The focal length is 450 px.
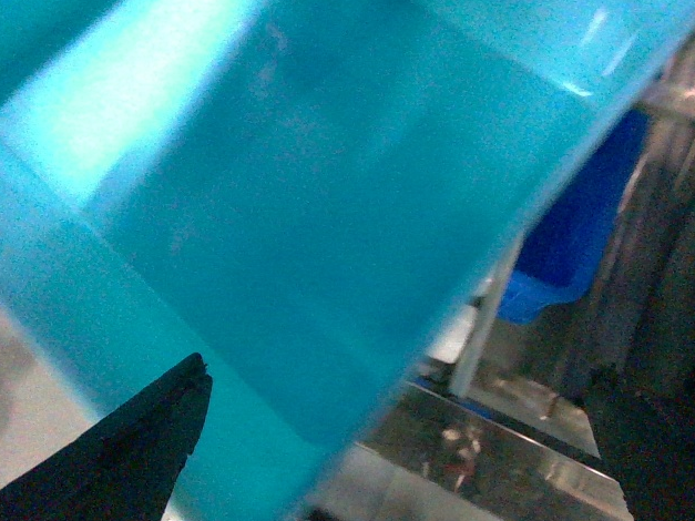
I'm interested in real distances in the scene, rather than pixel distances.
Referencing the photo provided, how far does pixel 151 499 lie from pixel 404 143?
7.58 inches

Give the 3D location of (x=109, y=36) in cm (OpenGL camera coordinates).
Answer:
(-13.4, 12.6, -25.6)

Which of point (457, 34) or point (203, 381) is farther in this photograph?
point (457, 34)

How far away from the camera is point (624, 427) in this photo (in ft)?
0.277

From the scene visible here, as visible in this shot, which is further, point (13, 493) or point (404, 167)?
point (404, 167)

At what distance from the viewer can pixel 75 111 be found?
0.813 ft

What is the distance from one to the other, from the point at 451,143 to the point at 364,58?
0.072m

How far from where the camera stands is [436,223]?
0.216 m

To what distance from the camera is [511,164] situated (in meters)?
0.216

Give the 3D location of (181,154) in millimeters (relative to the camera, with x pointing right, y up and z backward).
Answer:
(-89, 57, -242)

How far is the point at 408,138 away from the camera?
0.230 m

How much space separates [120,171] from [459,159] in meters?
0.176

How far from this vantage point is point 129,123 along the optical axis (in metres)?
0.247

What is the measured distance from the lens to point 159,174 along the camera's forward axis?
0.238m

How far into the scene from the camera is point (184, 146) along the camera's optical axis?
243mm

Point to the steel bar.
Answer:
[515,449]

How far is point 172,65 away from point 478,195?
18.3cm

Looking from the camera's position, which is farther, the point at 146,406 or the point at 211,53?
the point at 211,53
